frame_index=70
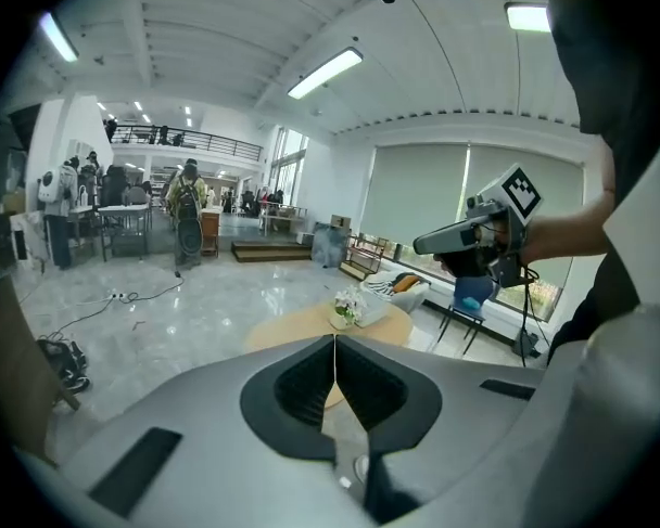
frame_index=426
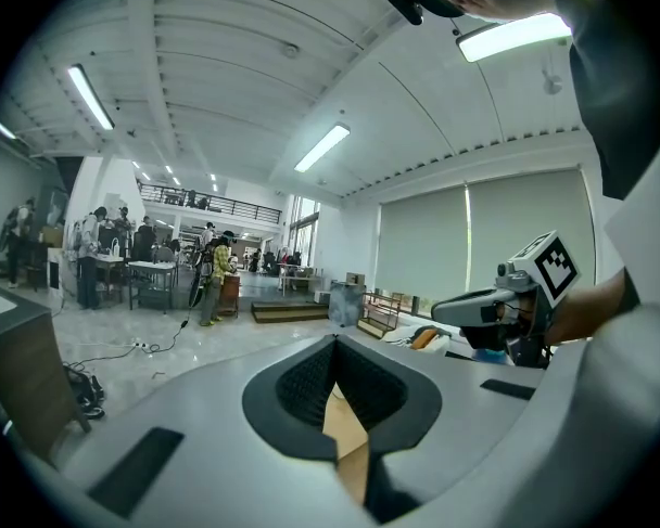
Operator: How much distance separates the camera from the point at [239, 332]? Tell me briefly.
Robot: Somewhere near 215 centimeters.
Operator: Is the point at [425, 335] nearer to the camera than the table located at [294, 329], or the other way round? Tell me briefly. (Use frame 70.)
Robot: The table located at [294, 329], I think.
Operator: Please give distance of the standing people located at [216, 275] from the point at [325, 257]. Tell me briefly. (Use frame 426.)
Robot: Roughly 291 centimeters.
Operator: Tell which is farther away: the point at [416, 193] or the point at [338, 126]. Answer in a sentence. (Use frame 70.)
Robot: I'd go with the point at [338, 126].
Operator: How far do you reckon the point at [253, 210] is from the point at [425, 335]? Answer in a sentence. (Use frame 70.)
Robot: I'd say 634 centimeters.
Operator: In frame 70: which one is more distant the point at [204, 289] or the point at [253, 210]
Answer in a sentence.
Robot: The point at [253, 210] is the more distant one.
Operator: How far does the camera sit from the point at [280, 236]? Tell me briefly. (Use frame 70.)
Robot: Looks like 388 centimeters.
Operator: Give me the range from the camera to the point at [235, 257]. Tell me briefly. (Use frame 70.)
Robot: Roughly 265 centimeters.
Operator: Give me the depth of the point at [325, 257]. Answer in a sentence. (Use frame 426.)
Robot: The point at [325, 257] sits about 459 centimeters away.
